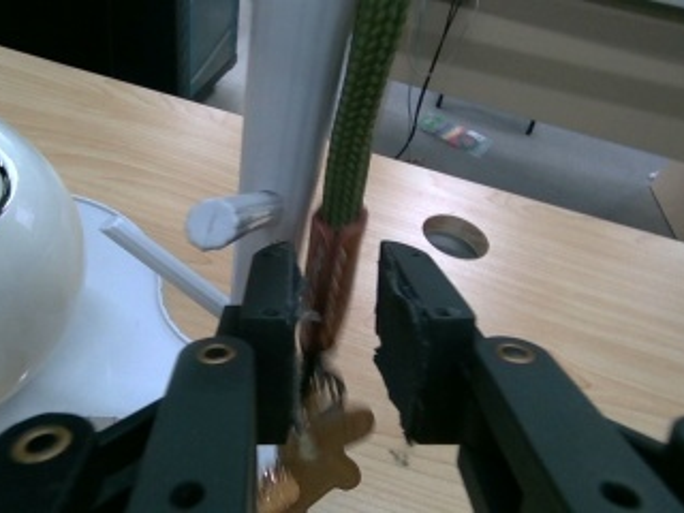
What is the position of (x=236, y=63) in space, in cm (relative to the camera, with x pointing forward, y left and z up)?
(204.3, 47.6, 86.8)

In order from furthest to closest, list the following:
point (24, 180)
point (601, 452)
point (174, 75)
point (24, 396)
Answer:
point (174, 75) > point (24, 396) > point (24, 180) > point (601, 452)

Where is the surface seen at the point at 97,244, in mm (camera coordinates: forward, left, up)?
(252, 139, 7)

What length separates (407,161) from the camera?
5.692ft

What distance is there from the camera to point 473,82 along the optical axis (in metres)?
1.404

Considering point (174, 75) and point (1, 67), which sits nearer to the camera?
point (1, 67)

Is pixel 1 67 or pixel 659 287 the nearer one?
pixel 659 287

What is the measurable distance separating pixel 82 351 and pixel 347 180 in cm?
17.7

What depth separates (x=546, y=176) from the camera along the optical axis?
1852 millimetres

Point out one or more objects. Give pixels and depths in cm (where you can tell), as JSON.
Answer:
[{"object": "short silver peg", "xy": [229, 219], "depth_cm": 7.0}, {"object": "small gold-coloured charm", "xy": [319, 449]}, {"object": "post", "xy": [287, 118], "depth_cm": 9.5}, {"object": "braided cord", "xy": [360, 137]}]

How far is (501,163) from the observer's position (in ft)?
6.098

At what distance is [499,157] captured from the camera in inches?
74.22

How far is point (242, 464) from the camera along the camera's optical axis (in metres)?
0.050

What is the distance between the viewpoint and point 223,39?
1.819 metres

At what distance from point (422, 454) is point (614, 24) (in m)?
1.394

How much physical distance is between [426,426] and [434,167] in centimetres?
172.4

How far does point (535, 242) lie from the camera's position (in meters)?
0.366

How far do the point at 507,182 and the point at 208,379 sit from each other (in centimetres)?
182.8
